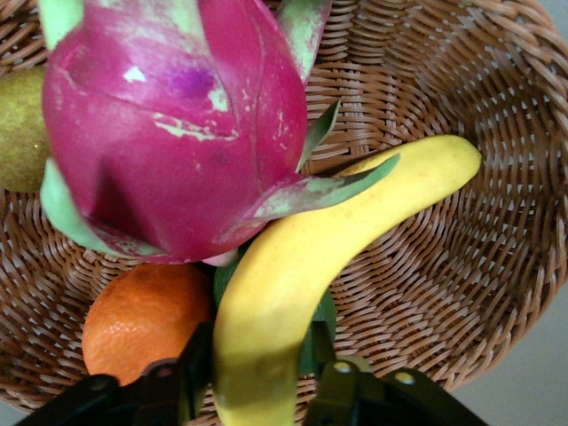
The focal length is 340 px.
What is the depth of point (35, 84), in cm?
14.2
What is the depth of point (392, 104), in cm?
19.3
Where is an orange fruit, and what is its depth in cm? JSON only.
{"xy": [140, 323], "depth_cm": 16.1}
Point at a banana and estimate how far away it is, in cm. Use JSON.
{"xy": [285, 272], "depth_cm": 13.3}
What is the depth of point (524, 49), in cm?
13.7
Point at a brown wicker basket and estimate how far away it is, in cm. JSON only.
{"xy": [438, 299], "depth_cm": 21.1}
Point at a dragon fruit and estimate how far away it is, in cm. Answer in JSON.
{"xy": [182, 139], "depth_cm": 9.5}
